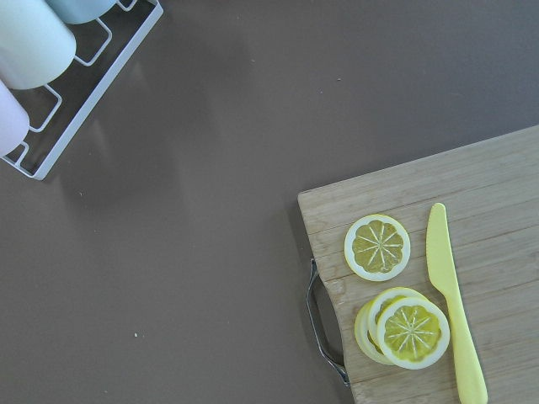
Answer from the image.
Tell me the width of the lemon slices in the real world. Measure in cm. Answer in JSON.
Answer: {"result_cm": 5.8}
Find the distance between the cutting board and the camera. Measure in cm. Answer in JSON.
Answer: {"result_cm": 35.0}
